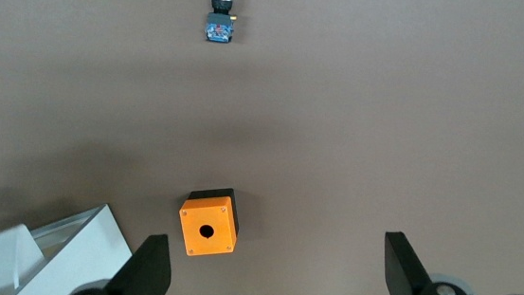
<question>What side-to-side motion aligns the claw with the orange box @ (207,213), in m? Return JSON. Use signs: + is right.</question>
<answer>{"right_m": -0.126}</answer>
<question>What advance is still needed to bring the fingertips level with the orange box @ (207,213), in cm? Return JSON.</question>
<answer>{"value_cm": 37.0}</answer>
